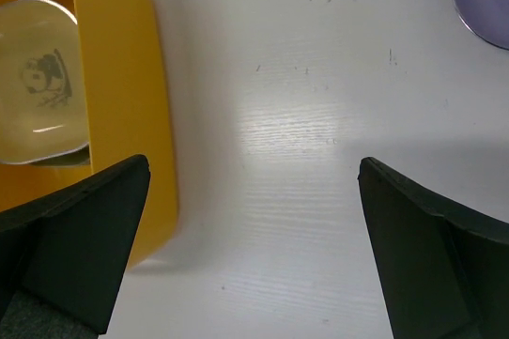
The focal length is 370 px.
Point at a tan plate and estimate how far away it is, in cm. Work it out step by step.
Position in the image: (21, 96)
Opposite edges: (11, 3), (27, 163)
Apparent span = sqrt((27 - 11)^2 + (163 - 3)^2) = 161 px
Real span: about 15.6 cm
Depth = focal length * real span / apparent span = 370 * 15.6 / 161 = 35.9 cm
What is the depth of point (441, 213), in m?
0.086
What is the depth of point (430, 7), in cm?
28.4
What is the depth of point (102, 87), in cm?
27.7
